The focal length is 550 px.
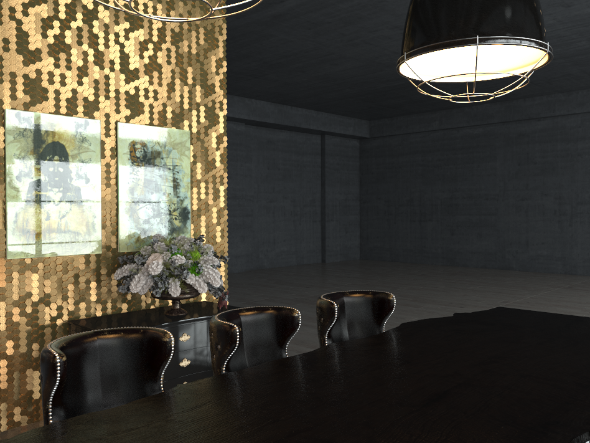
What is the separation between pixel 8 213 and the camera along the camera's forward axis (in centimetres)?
395

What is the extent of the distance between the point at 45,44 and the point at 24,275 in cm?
173

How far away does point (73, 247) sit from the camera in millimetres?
4284

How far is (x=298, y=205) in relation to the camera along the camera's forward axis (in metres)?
15.9

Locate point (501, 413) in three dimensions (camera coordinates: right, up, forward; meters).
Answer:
(0.66, -0.61, 1.76)

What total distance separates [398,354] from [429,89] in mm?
11122

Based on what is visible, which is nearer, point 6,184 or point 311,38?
point 6,184

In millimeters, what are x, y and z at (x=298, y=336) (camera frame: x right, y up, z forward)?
(43, -1434, 6879)

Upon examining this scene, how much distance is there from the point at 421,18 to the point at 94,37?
3.16 metres

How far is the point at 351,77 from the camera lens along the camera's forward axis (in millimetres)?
11494

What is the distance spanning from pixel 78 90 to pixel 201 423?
342cm

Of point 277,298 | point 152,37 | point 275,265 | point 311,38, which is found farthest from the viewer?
point 275,265

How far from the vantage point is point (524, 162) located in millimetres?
13920

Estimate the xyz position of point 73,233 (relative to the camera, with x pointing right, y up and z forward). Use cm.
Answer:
(-172, -10, 428)

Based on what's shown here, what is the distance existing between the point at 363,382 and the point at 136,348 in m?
0.91

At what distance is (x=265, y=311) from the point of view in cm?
270

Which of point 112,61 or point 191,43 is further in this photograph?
point 191,43

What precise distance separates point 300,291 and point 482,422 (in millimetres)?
9024

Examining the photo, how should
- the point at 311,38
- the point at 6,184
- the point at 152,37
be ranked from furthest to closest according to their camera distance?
the point at 311,38
the point at 152,37
the point at 6,184

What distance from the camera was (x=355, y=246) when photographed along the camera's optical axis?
17.5 metres

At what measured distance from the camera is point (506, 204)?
14278 millimetres

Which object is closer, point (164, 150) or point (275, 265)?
point (164, 150)

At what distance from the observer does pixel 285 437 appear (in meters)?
1.58
